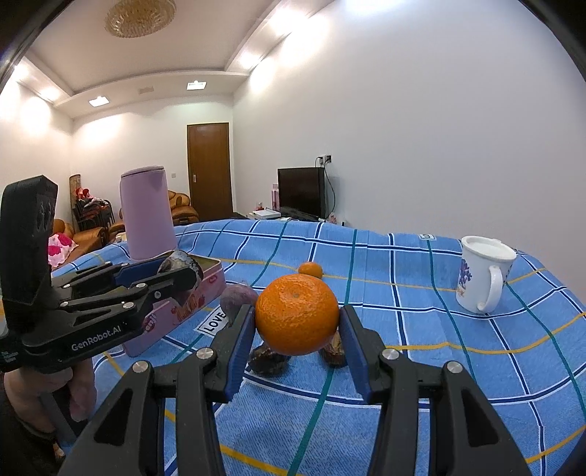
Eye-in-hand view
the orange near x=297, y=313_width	4cm
